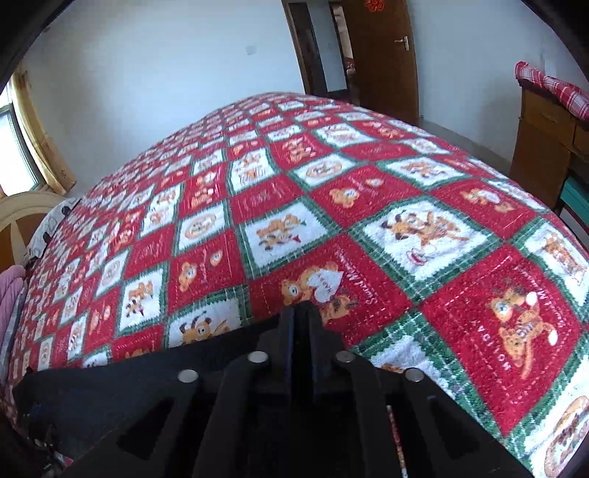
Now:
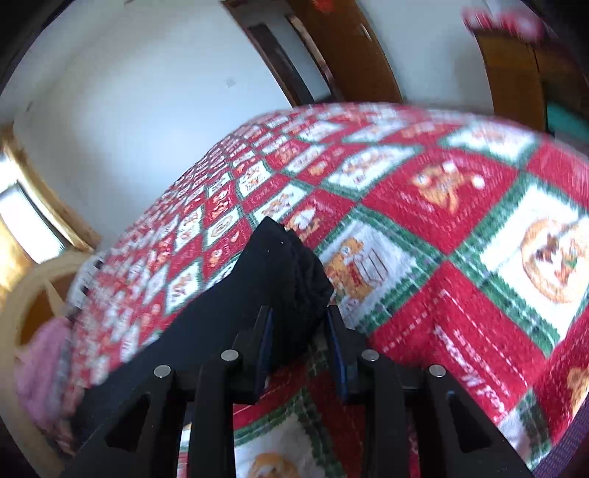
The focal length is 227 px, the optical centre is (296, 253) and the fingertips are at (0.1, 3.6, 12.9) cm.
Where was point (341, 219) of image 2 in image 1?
[387, 323]
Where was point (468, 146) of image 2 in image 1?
[545, 265]
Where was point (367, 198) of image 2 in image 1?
[429, 301]
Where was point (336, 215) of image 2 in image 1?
[377, 308]
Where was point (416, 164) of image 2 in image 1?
[493, 271]
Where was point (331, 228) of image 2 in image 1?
[370, 331]
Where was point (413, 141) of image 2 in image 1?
[482, 219]
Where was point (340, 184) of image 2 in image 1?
[384, 248]
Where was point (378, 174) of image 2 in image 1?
[445, 265]
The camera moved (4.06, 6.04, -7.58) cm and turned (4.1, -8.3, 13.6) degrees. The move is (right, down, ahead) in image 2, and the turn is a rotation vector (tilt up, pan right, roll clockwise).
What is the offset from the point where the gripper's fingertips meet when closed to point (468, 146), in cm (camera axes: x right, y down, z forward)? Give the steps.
Same point in image 1: (545, 265)
Lens distortion: too large to triangulate
Depth ≈ 13.5 cm
Right of the camera ≈ 14.7 cm
Down from the camera ≈ -9.2 cm
From the fingertips = (right, down, depth) − fingertips = (14.7, -9.2, 13.5) − (0.1, 3.6, 12.9) = (14.6, -12.8, 0.6) cm
Between the fingers? no
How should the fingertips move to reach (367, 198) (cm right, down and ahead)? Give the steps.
Same point in image 1: (429, 301)
Lens distortion: too large to triangulate
Depth ≈ 17.3 cm
Right of the camera ≈ 5.7 cm
Down from the camera ≈ -4.5 cm
From the fingertips = (right, down, depth) − fingertips = (5.7, -4.5, 17.3) − (0.1, 3.6, 12.9) = (5.6, -8.1, 4.4) cm
Between the fingers? no
